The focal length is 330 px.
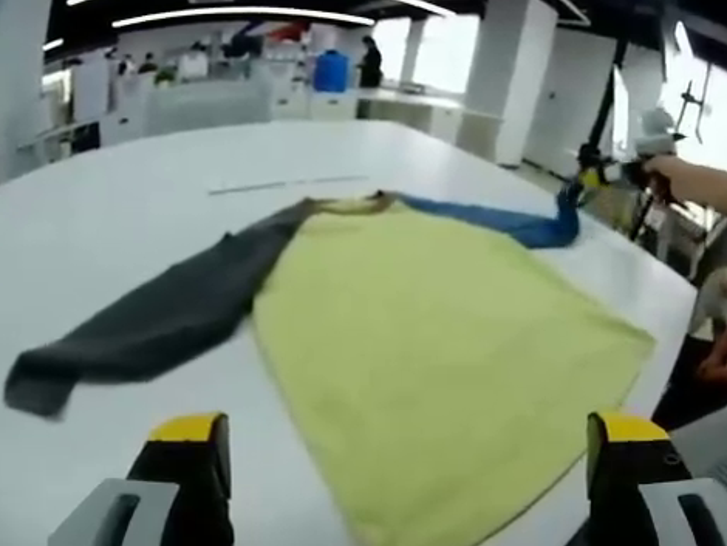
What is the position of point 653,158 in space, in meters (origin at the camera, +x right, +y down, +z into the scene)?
(0.391, -0.164, 0.299)

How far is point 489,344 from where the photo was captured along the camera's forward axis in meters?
0.262

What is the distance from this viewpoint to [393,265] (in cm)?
34.4

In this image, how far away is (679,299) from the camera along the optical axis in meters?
0.364

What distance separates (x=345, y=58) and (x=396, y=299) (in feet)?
8.809

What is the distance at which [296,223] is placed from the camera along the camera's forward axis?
0.385 m

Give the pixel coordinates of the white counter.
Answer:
(85,225)

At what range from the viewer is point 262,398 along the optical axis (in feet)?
0.666

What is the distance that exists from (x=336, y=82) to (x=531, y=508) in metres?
2.839

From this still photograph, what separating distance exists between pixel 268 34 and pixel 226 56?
958mm

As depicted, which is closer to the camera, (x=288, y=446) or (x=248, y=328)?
(x=288, y=446)

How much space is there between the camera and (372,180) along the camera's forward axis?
0.576 metres

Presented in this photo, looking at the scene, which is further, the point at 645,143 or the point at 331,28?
the point at 331,28

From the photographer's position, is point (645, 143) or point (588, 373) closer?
point (588, 373)

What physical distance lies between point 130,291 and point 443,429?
30.0cm

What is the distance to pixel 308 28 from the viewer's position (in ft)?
16.940

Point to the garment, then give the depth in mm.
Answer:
(426, 333), 267 mm

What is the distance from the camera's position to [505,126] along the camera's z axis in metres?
3.716

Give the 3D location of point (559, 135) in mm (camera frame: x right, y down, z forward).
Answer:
(2834, -2088, 3941)
